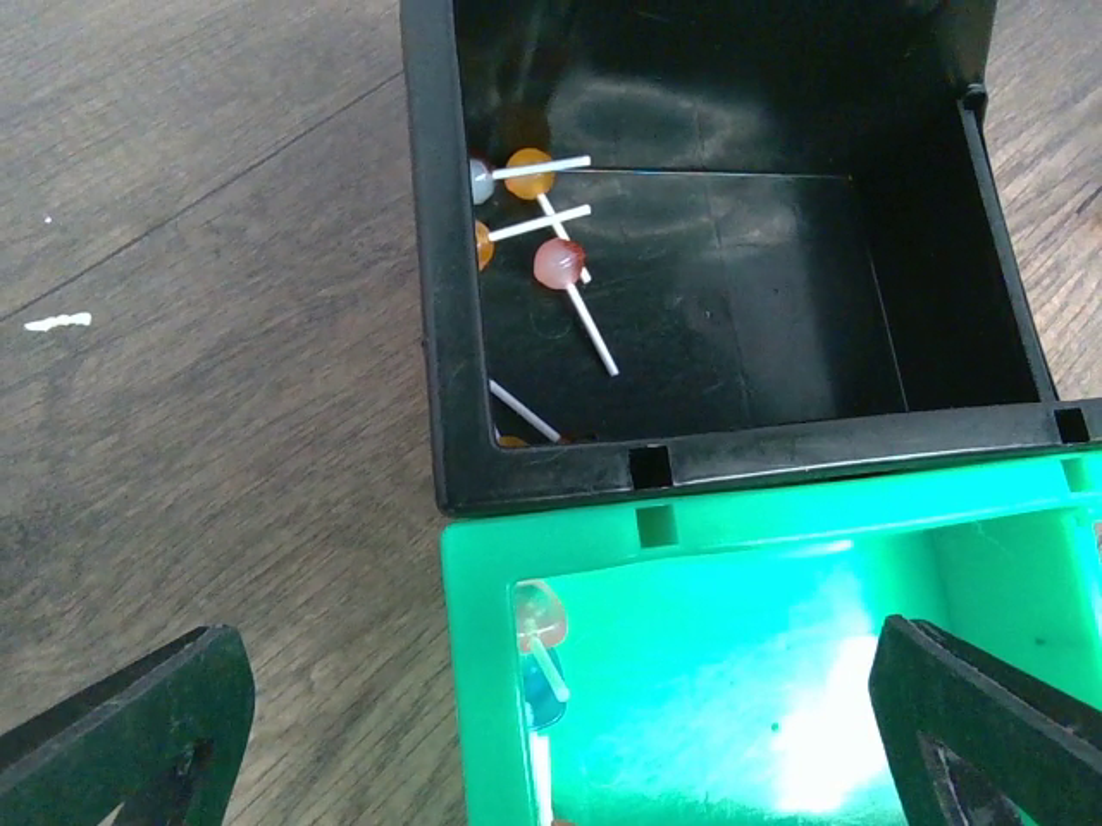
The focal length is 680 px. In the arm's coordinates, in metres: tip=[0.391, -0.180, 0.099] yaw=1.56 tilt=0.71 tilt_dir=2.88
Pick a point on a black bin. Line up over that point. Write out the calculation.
Black bin: pixel (804, 296)
Where the gripper would land: (494, 631)
Error right in the image ≈ 0.098 m
Error up in the image ≈ 0.101 m
Image right, in the arm's axes = (cos(yaw), sin(yaw)) = (cos(1.56), sin(1.56)) = (0.011, 1.000)
Image up, in the arm's axes = (-sin(yaw), cos(yaw)) = (-1.000, 0.011)
Move = error right × image right + error up × image up = 0.098 × (0.011, 1.000) + 0.101 × (-1.000, 0.011) = (-0.100, 0.099) m
Target = tip + move = (0.391, -0.180) + (-0.100, 0.099) = (0.291, -0.081) m
Distance to move = √((-0.100)² + 0.099²) = 0.141 m
Lined up before moving (within 0.02 m)? 0.141 ≥ 0.02, so no
